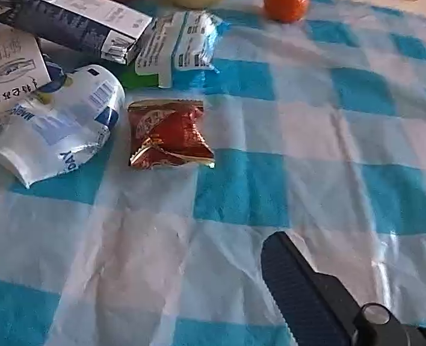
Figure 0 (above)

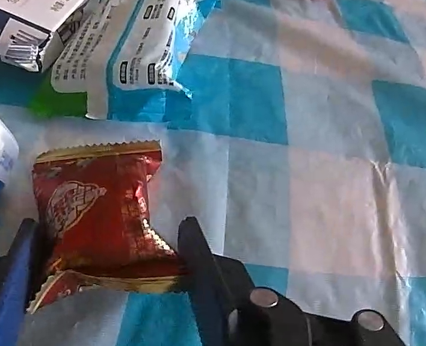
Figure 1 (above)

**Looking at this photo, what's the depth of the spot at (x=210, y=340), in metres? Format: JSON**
{"answer_m": 0.08}

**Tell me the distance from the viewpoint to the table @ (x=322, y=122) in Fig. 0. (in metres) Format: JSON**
{"answer_m": 0.27}

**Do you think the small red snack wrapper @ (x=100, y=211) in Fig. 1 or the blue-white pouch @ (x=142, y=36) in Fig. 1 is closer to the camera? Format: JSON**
{"answer": "small red snack wrapper"}

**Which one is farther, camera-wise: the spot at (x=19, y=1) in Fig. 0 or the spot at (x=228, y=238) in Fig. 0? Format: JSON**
{"answer": "spot at (x=19, y=1) in Fig. 0"}

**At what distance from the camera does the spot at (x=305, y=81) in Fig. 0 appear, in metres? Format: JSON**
{"answer_m": 0.30}

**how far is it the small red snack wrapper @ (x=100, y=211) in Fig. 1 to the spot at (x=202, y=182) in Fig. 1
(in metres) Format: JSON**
{"answer_m": 0.05}

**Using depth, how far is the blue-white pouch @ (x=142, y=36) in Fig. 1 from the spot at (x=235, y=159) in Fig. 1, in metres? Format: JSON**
{"answer_m": 0.07}

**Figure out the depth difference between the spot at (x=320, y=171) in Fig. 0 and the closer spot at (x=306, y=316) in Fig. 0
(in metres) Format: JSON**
{"answer_m": 0.14}

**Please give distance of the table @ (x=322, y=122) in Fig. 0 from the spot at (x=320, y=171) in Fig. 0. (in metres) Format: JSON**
{"answer_m": 0.05}

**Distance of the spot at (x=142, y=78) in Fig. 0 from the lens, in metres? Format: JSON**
{"answer_m": 0.27}

